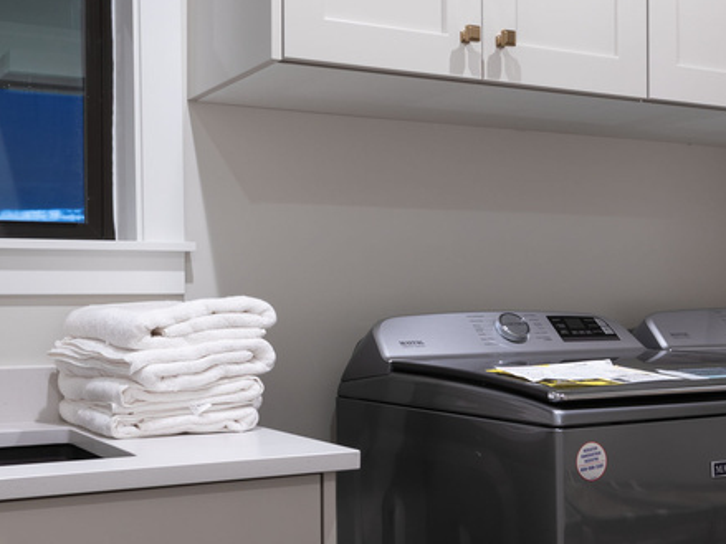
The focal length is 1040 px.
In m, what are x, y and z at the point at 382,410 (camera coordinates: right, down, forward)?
(0.03, 0.25, 1.82)

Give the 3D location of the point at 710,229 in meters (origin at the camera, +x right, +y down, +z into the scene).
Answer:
(0.82, -0.10, 2.52)

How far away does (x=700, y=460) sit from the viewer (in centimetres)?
154

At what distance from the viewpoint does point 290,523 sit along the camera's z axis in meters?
1.34

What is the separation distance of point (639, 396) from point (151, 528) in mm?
719

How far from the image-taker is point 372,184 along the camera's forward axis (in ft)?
6.84

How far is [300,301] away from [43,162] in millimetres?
542

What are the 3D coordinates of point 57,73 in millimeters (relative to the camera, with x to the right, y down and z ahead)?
(-566, -366, 1912)

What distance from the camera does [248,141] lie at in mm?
1966

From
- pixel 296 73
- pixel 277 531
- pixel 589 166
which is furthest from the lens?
pixel 589 166

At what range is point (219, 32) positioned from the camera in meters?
1.77

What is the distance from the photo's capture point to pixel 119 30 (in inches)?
76.4

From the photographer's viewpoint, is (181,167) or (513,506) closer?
(513,506)

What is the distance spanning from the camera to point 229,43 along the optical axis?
173 cm

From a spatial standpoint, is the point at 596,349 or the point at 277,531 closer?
the point at 277,531

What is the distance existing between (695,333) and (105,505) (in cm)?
144

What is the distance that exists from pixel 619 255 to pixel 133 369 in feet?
4.18

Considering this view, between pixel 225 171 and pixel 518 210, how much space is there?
0.67 metres

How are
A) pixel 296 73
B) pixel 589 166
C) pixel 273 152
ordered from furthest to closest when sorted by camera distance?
pixel 589 166 → pixel 273 152 → pixel 296 73

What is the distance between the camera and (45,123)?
6.24 feet

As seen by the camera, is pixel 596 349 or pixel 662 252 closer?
pixel 596 349

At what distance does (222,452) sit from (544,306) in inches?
42.5

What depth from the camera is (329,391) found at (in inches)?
79.4
